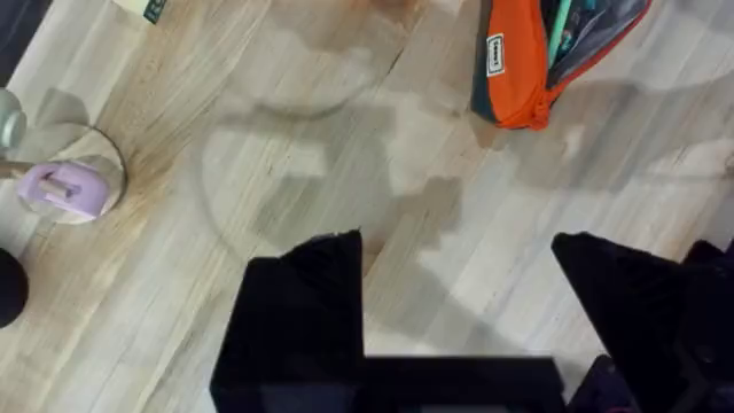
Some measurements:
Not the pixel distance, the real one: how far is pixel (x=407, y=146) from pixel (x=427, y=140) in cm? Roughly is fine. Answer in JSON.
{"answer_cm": 2}
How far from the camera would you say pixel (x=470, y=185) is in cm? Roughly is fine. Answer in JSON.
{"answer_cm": 46}
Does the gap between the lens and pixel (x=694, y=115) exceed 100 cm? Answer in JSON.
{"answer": false}
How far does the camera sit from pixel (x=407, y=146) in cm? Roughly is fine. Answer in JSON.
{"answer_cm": 45}
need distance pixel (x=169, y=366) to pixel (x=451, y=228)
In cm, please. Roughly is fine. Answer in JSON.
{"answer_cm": 34}
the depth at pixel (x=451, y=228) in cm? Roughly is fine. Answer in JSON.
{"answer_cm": 46}
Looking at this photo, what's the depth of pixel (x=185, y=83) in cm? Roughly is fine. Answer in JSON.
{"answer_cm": 42}
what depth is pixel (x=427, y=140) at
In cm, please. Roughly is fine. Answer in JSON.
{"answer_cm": 45}
